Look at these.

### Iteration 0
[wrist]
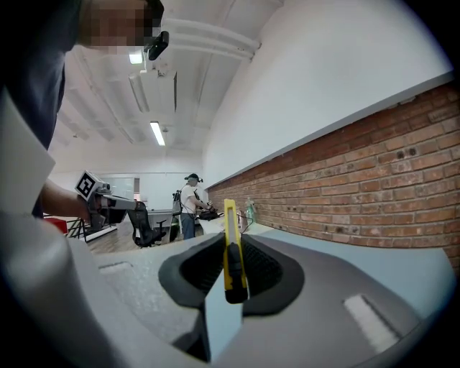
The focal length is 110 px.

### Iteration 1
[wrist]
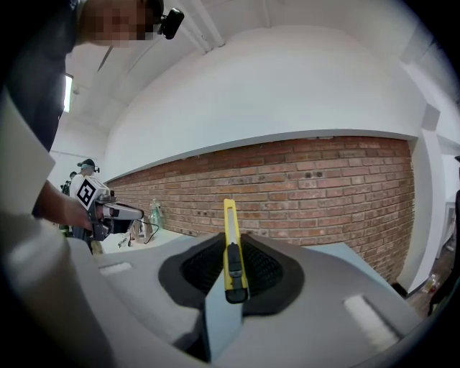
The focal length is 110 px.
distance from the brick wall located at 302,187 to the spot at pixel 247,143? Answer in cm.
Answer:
41.4 cm.
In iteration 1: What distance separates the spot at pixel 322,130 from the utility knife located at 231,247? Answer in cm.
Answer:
66.1 cm.
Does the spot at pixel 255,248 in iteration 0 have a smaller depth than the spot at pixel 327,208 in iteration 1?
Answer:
Yep.
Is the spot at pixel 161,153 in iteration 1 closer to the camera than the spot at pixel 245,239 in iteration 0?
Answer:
Nope.
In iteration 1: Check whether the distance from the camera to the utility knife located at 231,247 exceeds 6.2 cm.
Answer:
Yep.
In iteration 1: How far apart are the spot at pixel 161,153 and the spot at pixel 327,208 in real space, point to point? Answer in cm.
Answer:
126.6 cm.
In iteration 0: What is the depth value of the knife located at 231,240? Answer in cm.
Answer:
10.4 cm.
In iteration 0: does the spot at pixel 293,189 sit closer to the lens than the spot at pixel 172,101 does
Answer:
Yep.
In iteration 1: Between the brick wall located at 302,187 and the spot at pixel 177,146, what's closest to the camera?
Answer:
The brick wall located at 302,187.
